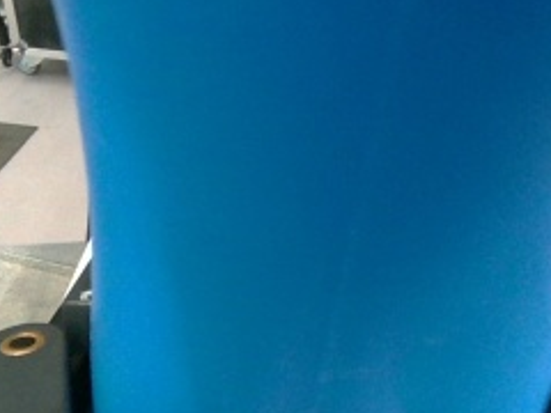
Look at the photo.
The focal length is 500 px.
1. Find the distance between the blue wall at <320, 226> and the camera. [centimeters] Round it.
5 cm
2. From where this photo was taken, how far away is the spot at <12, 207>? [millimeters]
1312 mm
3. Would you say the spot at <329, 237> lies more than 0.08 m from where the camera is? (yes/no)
No
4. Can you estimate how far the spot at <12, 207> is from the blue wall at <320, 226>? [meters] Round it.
1.46 m
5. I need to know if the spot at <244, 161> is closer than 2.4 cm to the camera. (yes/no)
No
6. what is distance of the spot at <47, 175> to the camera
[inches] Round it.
57 in
